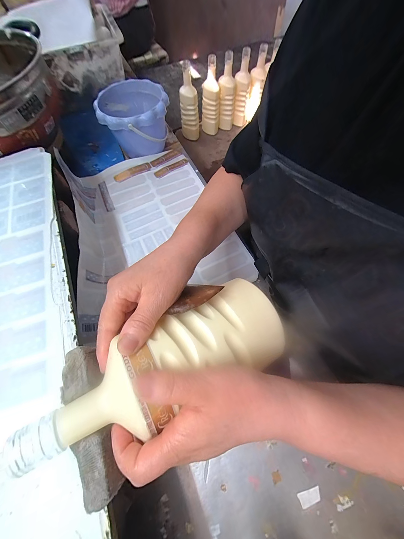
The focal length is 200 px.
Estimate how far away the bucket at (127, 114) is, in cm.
47.1
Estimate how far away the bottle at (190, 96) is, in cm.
84.5
